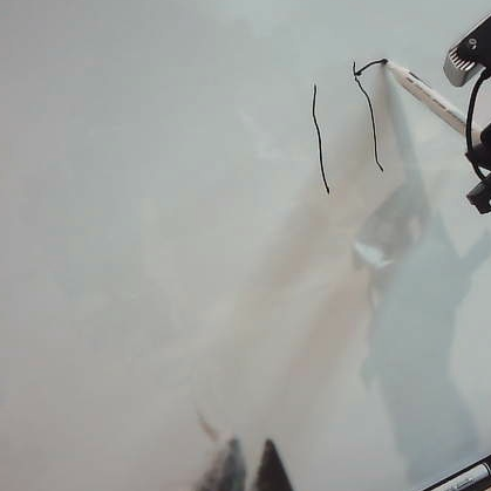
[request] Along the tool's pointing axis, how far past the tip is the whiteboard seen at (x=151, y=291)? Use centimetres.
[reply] 34.1 centimetres more.
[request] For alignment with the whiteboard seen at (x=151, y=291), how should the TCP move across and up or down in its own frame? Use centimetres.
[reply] Go 13.0 centimetres to the left and 19.3 centimetres down.
